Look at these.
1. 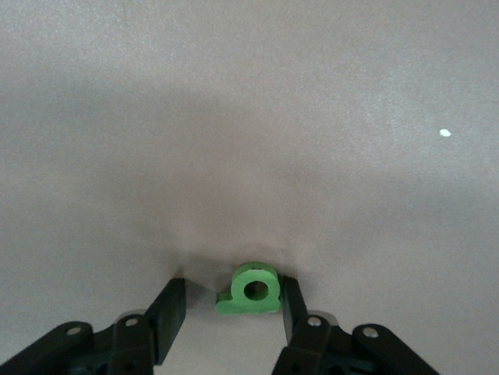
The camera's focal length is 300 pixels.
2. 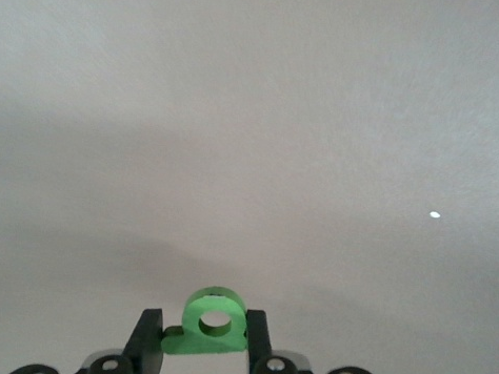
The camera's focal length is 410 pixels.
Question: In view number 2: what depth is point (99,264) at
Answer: I'd estimate 233 mm.

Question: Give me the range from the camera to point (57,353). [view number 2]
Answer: It's 241 mm away.

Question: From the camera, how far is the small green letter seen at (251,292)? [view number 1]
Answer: Roughly 152 mm.

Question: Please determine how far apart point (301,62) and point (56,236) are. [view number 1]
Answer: My estimate is 141 mm.

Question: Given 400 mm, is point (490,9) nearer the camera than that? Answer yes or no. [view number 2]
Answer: yes

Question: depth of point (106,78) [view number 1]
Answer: That's 130 mm.

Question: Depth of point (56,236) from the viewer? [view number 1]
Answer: It's 147 mm away.

